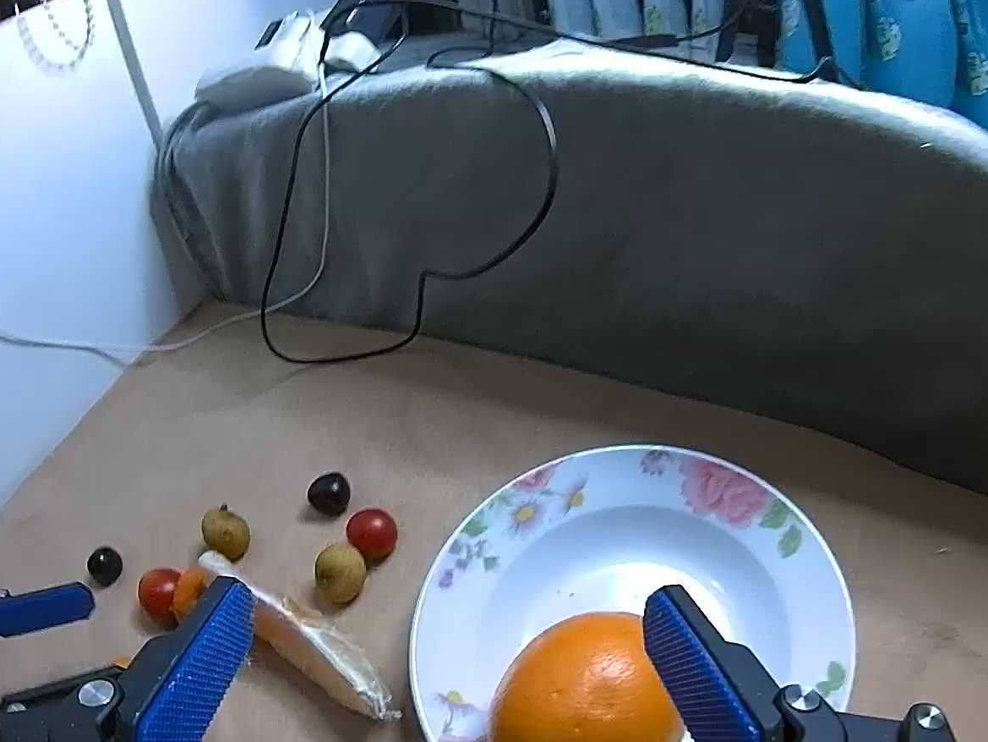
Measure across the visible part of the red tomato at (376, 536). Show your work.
Actual span ≈ 2.6 cm
Edge pixels: (356, 513), (392, 553)
Apparent span = √((392 - 356)² + (553 - 513)²) = 54 px
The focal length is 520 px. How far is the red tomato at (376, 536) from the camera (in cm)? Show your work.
Depth = focal length × actual span / apparent span = 520 × 2.6 / 54 = 25.0 cm
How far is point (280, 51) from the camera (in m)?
0.286
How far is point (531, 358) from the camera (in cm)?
34.3
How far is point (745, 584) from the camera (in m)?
0.192
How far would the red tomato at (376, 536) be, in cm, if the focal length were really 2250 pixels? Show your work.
Depth = focal length × actual span / apparent span = 2250 × 2.6 / 54 = 108.3 cm
